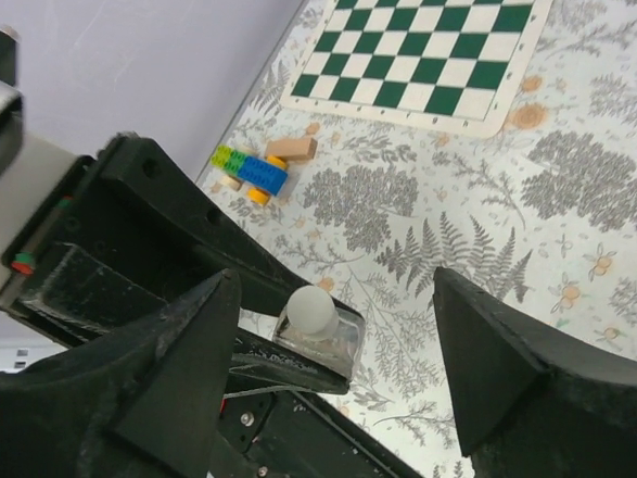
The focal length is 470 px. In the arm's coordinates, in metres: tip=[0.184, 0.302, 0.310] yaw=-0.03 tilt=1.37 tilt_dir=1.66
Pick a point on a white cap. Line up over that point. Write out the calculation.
White cap: pixel (311, 314)
Where the gripper would land: (532, 386)
Gap right in the picture ≈ -0.023 m
Gap up in the picture ≈ -0.003 m
Picture right, in the arm's axes = (cos(yaw), sin(yaw)) = (cos(-0.03), sin(-0.03)) = (1.000, -0.030)
Picture up, in the arm's axes = (-sin(yaw), cos(yaw)) = (0.030, 1.000)
Move = gap right * picture right + gap up * picture up = -0.023 * (1.000, -0.030) + (-0.003) * (0.030, 1.000) = (-0.023, -0.002) m
New position = tip + move = (0.184, 0.302) + (-0.023, -0.002) = (0.161, 0.300) m
Distance to move = sqrt((-0.023)^2 + (-0.002)^2) = 0.023 m
Already lined up (within 0.02 m)? 0.023 >= 0.02, so no
